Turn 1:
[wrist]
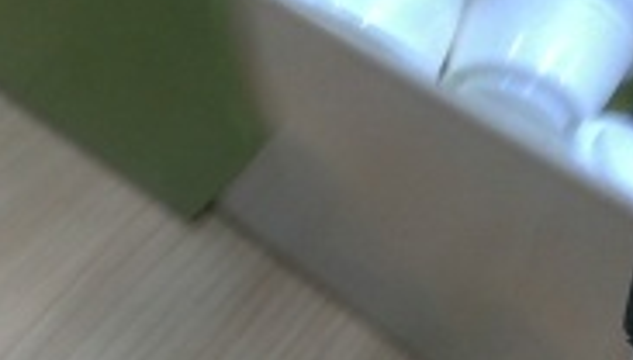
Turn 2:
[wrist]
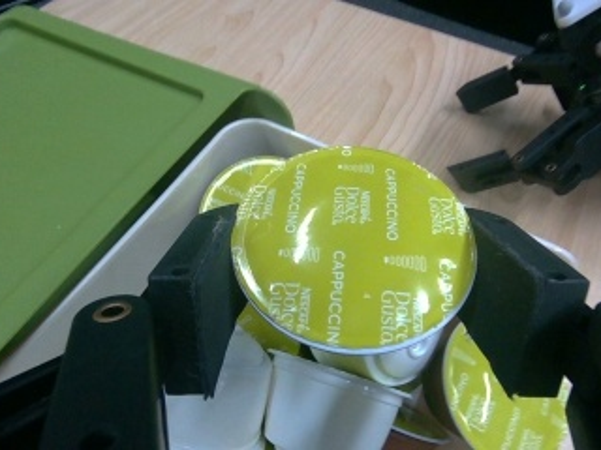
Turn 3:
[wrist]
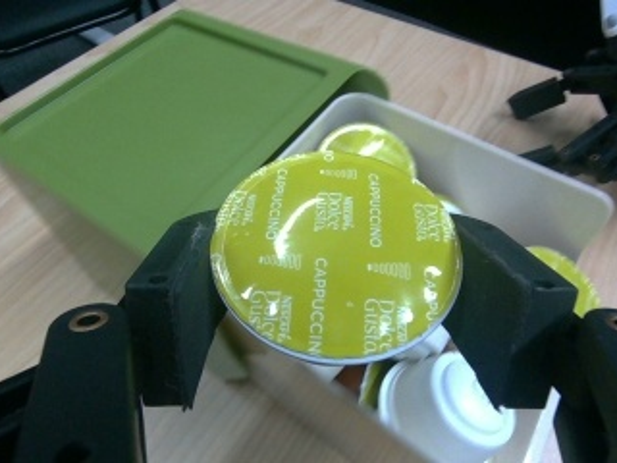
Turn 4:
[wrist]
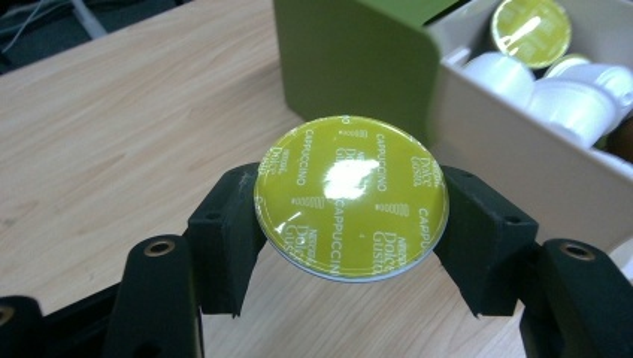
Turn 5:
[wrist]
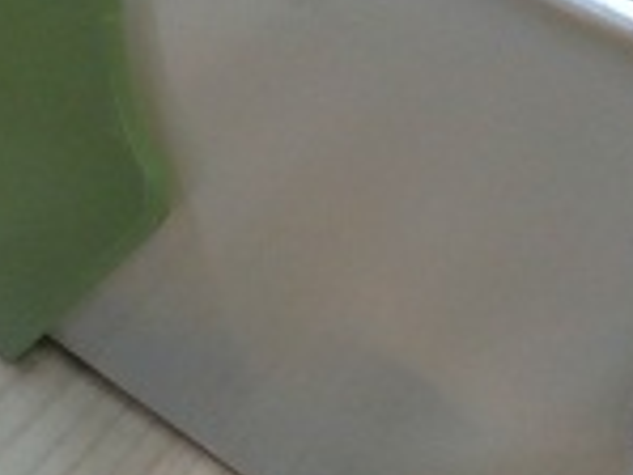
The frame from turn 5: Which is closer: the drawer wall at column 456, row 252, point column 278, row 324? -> The drawer wall at column 456, row 252
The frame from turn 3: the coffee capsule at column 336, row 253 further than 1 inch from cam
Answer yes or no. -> Yes
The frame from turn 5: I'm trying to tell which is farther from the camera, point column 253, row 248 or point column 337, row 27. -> Point column 253, row 248
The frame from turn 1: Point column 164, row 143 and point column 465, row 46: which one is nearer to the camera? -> Point column 465, row 46
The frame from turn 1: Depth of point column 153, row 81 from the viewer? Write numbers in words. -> Eight inches
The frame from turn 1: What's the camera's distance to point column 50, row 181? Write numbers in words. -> Ten inches
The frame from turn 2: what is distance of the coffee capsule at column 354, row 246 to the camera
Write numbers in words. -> Four inches
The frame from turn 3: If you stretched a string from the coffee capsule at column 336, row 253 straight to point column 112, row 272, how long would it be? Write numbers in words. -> Six inches
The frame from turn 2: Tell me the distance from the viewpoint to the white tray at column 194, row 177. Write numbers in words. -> Six inches
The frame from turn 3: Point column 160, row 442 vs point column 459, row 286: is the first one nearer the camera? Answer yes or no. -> No
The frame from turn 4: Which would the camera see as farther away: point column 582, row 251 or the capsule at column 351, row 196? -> The capsule at column 351, row 196
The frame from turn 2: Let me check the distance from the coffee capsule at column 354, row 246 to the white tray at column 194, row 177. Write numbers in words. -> Three inches
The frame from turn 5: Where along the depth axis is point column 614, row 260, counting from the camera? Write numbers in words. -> Three inches
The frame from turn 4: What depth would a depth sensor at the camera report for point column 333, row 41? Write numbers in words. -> Eight inches
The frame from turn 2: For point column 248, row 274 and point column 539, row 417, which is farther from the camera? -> Point column 539, row 417
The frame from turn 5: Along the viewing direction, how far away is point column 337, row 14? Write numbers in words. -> Three inches
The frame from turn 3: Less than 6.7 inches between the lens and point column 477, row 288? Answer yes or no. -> Yes
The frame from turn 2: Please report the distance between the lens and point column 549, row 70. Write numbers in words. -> Eleven inches
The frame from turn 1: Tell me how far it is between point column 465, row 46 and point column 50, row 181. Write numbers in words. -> Six inches
